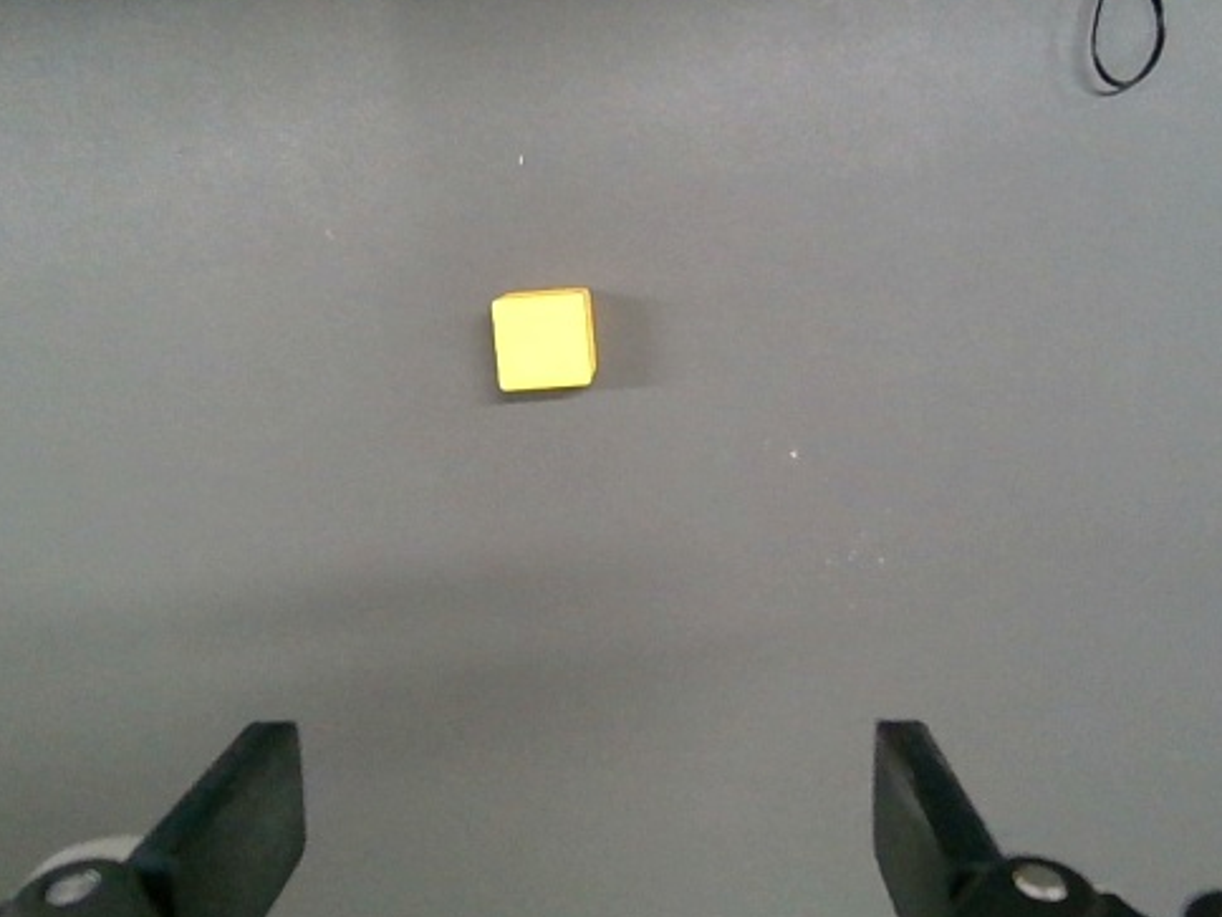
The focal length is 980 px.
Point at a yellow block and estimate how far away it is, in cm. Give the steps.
Location: (539, 324)
Edge pixels: (540, 292), (548, 388)
Span in the image = sqrt((548 - 540)^2 + (388 - 292)^2) = 96 px
Physical span: about 5.3 cm
Distance from the camera = focal length * physical span / span in the image = 980 * 5.3 / 96 = 54.1 cm
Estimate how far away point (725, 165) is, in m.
0.561
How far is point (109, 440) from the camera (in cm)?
59.6
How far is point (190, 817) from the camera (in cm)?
12.1
